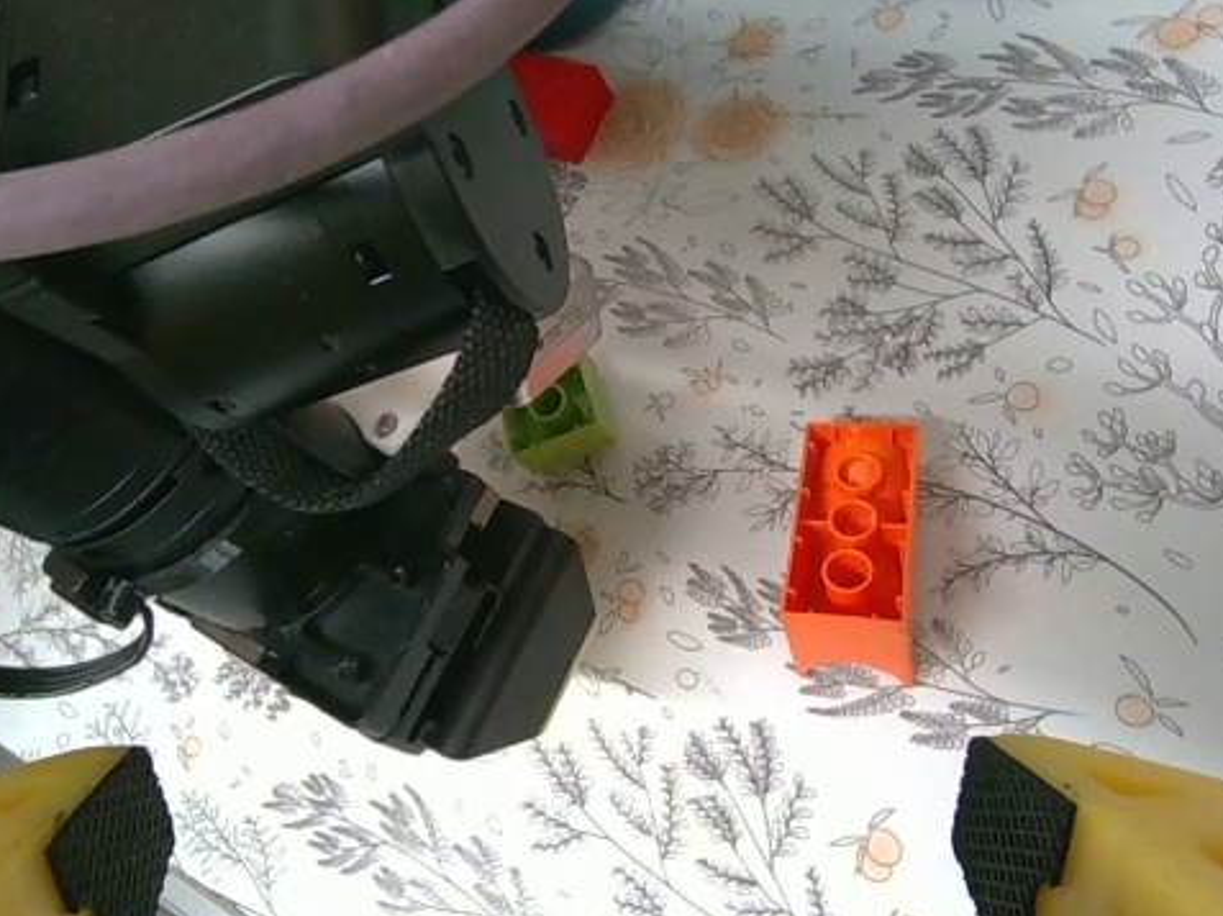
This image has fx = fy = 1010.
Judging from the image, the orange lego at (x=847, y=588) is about 68 millimetres long.
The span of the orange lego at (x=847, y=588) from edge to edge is 31 millimetres.
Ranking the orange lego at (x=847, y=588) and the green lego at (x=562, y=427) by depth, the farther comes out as the green lego.
